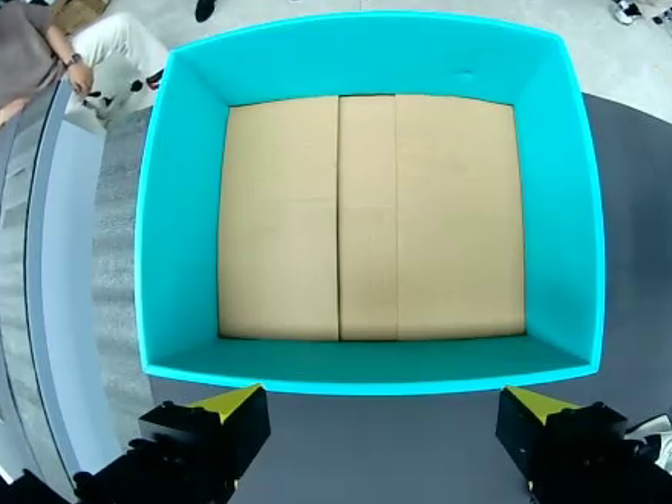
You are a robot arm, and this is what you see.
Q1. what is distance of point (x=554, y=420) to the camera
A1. Somewhere near 58 mm.

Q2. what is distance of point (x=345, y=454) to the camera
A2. Somewhere near 336 mm.

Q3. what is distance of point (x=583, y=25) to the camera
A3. Somewhere near 320 mm.

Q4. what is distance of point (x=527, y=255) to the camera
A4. Somewhere near 311 mm.

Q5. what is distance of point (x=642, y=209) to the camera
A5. Somewhere near 292 mm.

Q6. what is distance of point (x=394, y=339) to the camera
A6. Somewhere near 331 mm.

